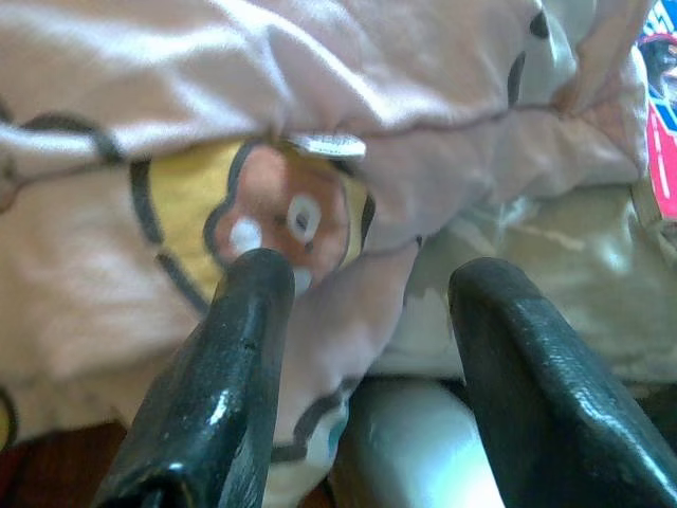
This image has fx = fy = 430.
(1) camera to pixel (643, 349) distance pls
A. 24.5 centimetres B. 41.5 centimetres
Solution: A. 24.5 centimetres
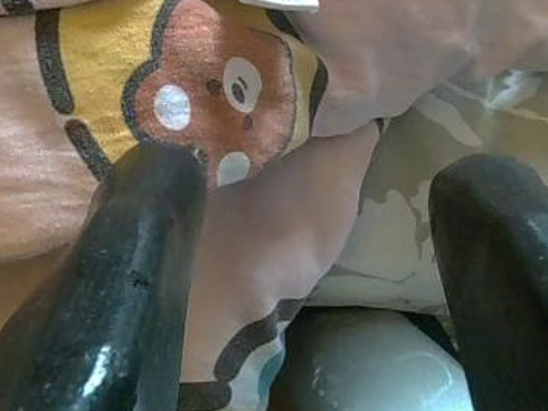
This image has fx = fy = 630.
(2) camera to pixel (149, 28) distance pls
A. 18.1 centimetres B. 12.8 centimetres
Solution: B. 12.8 centimetres
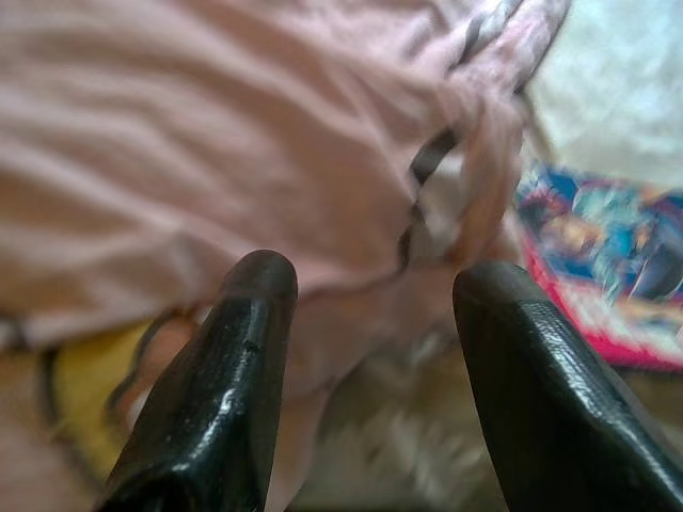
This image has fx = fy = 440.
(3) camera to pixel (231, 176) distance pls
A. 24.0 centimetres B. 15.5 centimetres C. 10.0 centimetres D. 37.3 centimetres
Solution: B. 15.5 centimetres
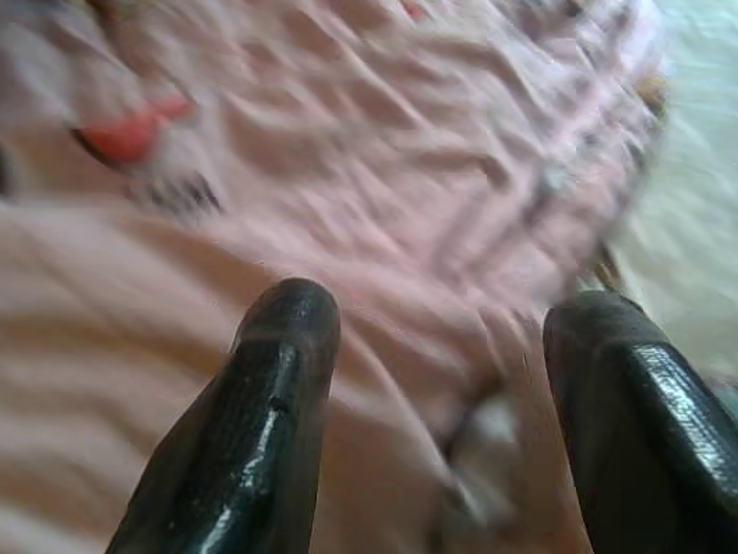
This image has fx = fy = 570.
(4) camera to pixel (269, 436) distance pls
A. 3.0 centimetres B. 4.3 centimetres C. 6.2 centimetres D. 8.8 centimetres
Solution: C. 6.2 centimetres
